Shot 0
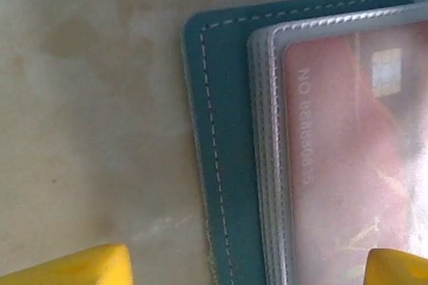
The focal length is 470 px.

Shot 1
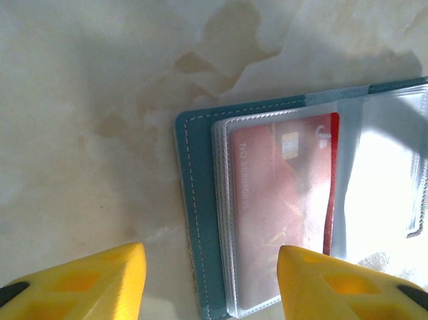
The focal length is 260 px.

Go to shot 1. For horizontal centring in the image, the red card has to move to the left.
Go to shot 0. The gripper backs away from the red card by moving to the left.
